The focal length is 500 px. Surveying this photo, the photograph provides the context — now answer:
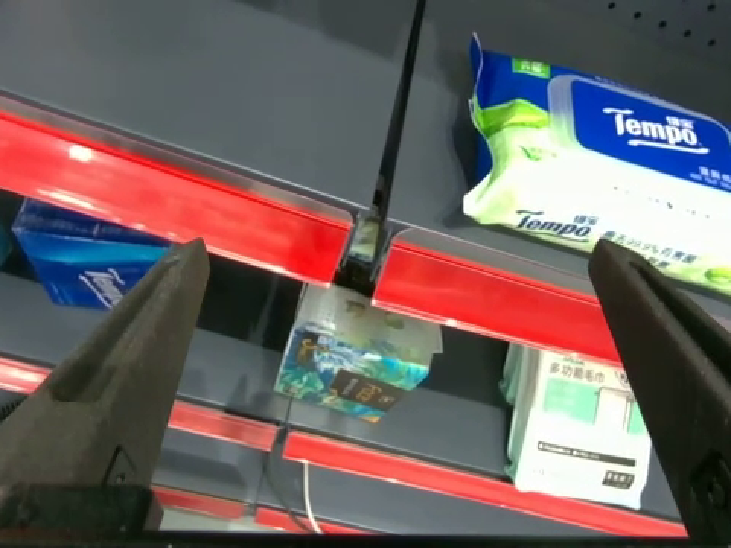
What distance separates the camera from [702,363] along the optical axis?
8.3 cm

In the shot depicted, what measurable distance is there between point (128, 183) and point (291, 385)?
392 mm

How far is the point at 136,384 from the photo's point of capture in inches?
3.29

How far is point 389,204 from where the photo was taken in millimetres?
271

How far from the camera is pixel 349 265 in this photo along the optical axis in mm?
274

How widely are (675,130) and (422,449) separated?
1.590 feet

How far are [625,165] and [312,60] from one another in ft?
0.628

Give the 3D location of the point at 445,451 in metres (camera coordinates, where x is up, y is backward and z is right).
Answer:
(-0.231, -0.648, 0.104)

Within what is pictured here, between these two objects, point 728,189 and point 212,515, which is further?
point 212,515

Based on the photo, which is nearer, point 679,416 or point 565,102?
point 679,416

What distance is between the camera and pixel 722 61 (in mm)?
470

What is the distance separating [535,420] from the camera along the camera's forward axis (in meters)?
0.609

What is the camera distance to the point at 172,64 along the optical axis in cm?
27.1

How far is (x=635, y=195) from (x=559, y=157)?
0.046 m

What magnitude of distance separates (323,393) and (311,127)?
391 millimetres

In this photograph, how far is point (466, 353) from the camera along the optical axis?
2.366 ft

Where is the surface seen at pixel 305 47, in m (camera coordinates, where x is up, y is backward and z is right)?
(0.143, -0.312, -0.038)

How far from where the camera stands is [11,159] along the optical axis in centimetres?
23.9

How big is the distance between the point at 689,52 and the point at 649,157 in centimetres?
28.5

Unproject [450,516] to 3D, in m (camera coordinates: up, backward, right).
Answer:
(-0.402, -0.820, 0.140)

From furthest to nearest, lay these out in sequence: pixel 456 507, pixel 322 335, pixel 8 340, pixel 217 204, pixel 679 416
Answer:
1. pixel 456 507
2. pixel 8 340
3. pixel 322 335
4. pixel 217 204
5. pixel 679 416

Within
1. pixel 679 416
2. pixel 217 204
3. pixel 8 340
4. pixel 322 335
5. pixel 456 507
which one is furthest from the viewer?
pixel 456 507

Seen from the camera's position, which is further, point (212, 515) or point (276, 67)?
point (212, 515)
